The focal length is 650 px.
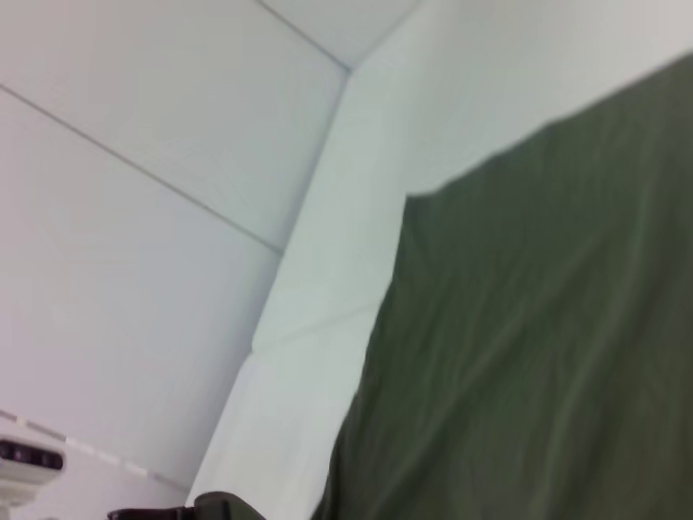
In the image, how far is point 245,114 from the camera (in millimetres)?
1134

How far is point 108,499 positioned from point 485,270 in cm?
65.3

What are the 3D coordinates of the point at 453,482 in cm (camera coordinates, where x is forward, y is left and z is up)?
(46.4, -7.1, -15.4)

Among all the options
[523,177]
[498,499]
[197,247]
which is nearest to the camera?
[498,499]

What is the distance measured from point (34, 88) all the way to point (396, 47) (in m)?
0.56

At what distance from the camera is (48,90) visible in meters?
0.97

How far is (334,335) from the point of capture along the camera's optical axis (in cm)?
76.7

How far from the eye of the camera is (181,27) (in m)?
1.10

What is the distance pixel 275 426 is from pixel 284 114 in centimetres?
61.2

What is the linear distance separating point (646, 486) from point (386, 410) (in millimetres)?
276

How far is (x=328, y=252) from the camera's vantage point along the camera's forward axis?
91.5 centimetres

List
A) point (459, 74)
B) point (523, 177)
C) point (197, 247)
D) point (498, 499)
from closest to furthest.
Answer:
point (498, 499) < point (523, 177) < point (459, 74) < point (197, 247)

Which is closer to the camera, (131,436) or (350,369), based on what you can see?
(350,369)

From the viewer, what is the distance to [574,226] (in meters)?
0.49

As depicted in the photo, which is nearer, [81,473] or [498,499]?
[498,499]

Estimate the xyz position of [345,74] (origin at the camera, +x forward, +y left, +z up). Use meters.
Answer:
(1.273, 0.013, 0.365)

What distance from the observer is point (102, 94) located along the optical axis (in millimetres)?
1008

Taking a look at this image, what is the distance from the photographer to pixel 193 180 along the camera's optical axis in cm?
106.0

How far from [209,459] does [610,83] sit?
68.6 centimetres

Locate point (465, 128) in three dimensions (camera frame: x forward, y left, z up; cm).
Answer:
(74.2, -12.7, 15.2)

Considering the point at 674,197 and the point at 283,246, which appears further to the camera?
the point at 283,246

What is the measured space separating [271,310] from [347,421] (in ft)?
1.33

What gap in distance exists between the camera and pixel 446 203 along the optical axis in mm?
682
